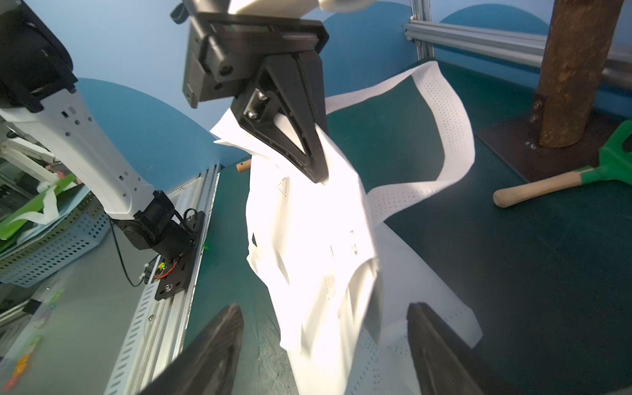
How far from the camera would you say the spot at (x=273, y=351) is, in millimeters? 309 mm.
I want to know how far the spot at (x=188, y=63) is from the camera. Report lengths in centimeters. It's 13.9 cm away.
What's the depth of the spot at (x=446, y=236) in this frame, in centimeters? The camera is 31.2 cm from the spot at (x=446, y=236).
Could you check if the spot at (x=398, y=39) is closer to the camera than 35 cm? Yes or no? No
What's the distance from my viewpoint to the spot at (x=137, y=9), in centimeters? It's 52.6 cm away.
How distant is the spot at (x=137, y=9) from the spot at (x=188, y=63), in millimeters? Around 609 mm, point to point.
